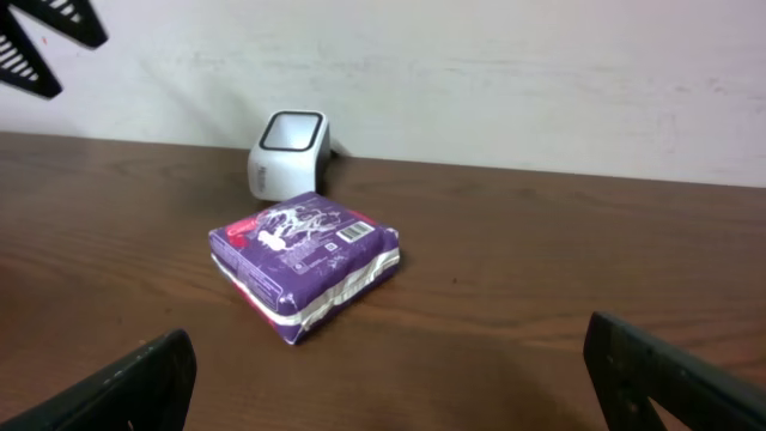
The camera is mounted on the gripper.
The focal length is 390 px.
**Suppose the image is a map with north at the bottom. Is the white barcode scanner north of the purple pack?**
no

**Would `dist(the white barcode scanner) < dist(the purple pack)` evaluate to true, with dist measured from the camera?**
no

